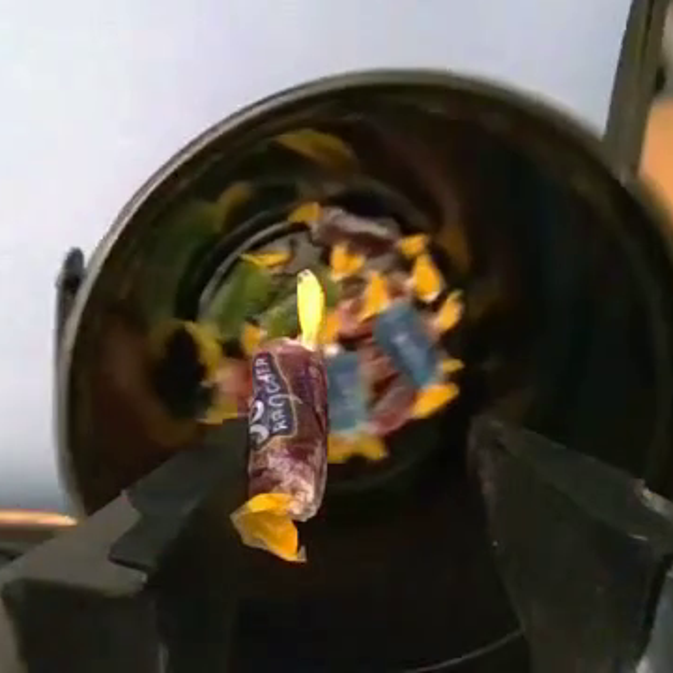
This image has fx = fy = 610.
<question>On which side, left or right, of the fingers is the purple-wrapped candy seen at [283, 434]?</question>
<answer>Compared with the jaws, the purple-wrapped candy seen at [283, 434] is off to the left.</answer>
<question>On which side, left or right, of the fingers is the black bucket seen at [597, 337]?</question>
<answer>Compared with the jaws, the black bucket seen at [597, 337] is off to the right.</answer>
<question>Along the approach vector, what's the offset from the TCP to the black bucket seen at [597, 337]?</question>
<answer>The along-axis distance from the fingertips to the black bucket seen at [597, 337] works out to 70mm.</answer>
